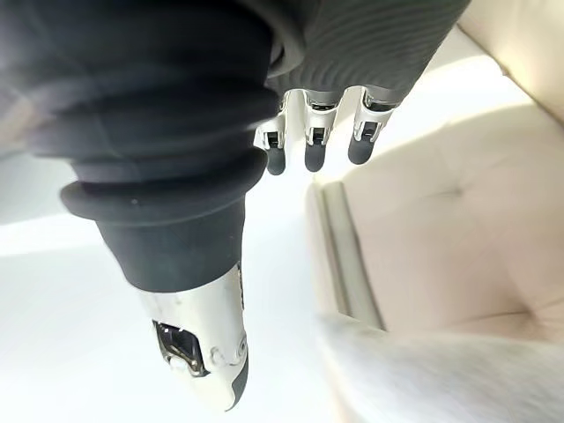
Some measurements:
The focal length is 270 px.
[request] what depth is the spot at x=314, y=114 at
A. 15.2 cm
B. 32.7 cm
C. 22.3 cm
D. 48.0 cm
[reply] A. 15.2 cm
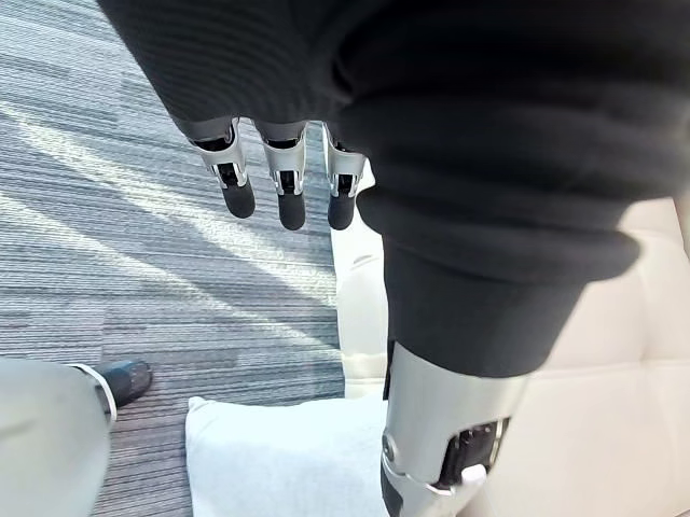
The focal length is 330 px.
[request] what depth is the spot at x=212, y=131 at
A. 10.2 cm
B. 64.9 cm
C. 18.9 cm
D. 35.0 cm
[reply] A. 10.2 cm
